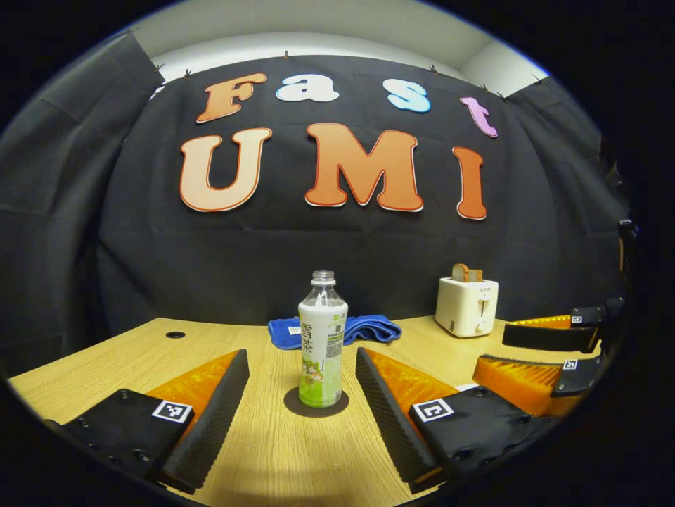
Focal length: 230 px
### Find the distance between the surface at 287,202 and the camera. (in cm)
Approximately 56.6 cm.

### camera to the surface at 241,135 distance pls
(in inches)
Estimated at 21.8 in.

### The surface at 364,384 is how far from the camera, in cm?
Looks like 12.2 cm.

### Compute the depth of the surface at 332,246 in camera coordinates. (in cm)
Looks like 59.8 cm.

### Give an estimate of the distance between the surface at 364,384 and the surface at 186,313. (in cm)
Straight line: 62.9 cm.

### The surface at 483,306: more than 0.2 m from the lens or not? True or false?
true

